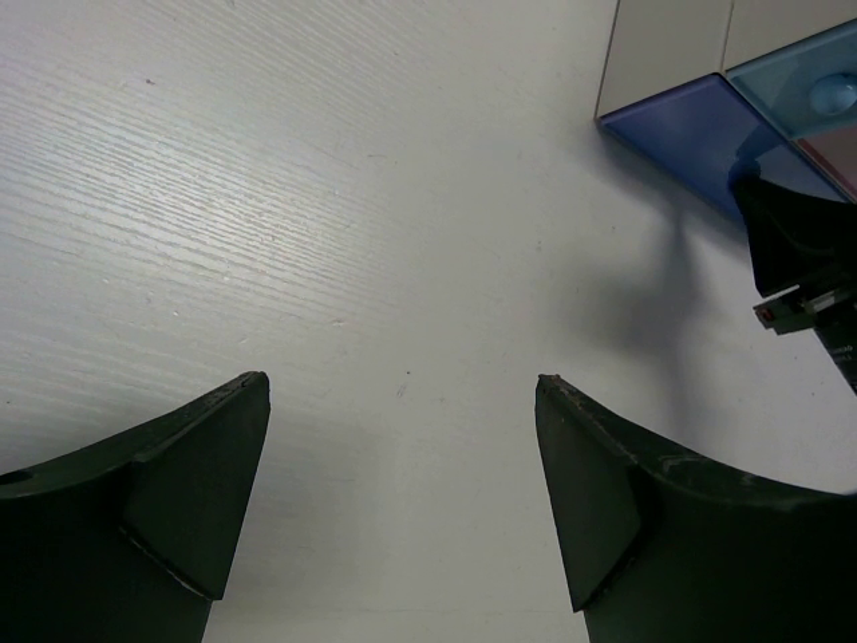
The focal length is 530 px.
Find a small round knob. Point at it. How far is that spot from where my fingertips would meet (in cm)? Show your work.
Where the fingertips would meet: pixel (399, 385), depth ≈ 14.9 cm
Small round knob: pixel (834, 93), depth ≈ 24.7 cm
Ahead = object depth - fingertip depth = 24.7 - 14.9 = 9.8 cm
Right of the fingertips ≈ 20.3 cm
Down from the fingertips ≈ -12.7 cm
Straight-line distance = sqrt(ahead^2 + right^2 + down^2) = sqrt(9.8^2 + 20.3^2 + (-12.7)^2) = 25.9 cm
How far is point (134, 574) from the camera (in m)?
0.08
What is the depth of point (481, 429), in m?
0.29
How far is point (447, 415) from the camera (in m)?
0.28
